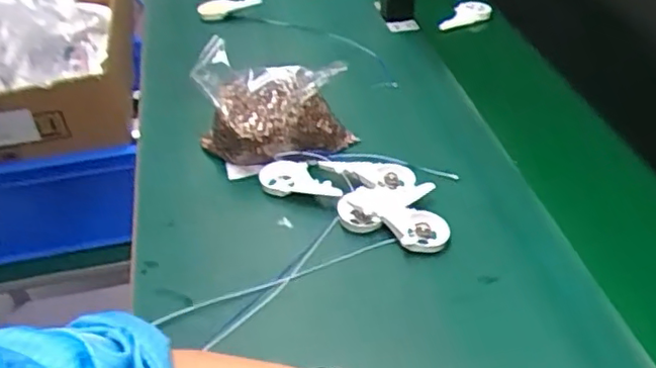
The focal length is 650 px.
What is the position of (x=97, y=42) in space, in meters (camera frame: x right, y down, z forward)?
(-0.374, -0.229, 1.055)

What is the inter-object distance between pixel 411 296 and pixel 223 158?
268mm

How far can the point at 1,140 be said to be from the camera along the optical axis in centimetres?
87.9

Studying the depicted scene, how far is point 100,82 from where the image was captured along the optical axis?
0.863 m

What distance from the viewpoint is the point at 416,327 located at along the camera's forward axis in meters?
0.583

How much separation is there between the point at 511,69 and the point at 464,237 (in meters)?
0.575

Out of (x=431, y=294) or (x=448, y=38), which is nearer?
(x=431, y=294)

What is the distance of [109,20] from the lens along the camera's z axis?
1.159 metres

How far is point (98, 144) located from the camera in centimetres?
90.7

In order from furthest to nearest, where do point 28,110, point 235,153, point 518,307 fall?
point 28,110, point 235,153, point 518,307

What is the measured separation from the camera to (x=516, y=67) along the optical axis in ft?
3.522

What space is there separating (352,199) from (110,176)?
0.460 meters

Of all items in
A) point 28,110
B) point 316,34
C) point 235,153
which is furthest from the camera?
point 316,34

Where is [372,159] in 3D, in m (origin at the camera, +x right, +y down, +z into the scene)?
(0.047, -0.026, 0.686)

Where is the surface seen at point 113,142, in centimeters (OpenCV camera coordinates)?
(-30.0, -5.9, 90.9)

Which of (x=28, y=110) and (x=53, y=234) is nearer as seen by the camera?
(x=28, y=110)

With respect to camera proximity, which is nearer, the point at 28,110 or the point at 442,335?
the point at 442,335

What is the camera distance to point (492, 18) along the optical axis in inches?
37.89

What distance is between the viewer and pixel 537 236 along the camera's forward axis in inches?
21.87

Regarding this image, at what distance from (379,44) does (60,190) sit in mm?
671

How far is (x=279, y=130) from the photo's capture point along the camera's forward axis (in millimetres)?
679

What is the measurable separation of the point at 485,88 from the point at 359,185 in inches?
21.80

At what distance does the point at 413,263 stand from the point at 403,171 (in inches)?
4.49
